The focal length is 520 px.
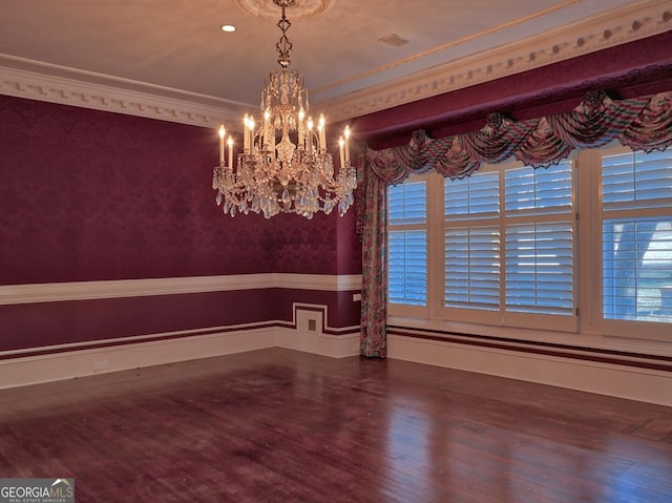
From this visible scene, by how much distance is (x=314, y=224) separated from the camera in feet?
21.2

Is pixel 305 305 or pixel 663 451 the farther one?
pixel 305 305

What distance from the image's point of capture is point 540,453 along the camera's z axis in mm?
3205

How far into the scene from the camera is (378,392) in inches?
181

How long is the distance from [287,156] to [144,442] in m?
2.08

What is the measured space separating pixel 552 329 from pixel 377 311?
6.40 feet

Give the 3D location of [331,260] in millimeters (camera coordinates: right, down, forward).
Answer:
(-56, 112, 6211)

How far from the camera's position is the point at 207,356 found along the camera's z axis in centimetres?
614

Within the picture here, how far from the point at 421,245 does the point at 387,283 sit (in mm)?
620

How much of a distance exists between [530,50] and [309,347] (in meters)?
4.01

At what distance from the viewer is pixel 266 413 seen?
158 inches

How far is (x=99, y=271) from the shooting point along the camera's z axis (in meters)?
5.38

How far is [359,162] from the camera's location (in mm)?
6137

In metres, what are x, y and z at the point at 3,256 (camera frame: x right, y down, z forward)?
(-3.05, 0.05, 4.80)

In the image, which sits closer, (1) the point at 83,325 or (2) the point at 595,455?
(2) the point at 595,455

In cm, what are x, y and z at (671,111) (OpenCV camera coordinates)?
(241, -100, 377)

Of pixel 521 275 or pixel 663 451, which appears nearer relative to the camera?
pixel 663 451

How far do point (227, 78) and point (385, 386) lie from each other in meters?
3.28

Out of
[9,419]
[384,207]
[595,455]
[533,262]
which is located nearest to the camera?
[595,455]

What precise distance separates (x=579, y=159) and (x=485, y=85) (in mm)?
1058

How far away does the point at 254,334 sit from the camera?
21.8 ft

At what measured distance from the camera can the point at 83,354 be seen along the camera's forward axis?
5242 millimetres

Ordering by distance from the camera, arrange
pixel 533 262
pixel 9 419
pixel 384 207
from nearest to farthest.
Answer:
1. pixel 9 419
2. pixel 533 262
3. pixel 384 207
